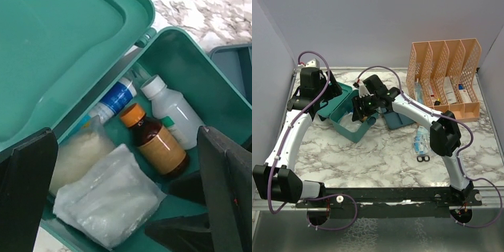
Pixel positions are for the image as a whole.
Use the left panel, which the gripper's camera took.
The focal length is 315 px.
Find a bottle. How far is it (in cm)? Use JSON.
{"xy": [158, 149], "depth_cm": 37.1}
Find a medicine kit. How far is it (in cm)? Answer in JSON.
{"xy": [2, 34], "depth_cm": 29.0}
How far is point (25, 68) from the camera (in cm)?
28.6
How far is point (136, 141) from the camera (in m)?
0.376
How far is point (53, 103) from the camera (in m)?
0.269
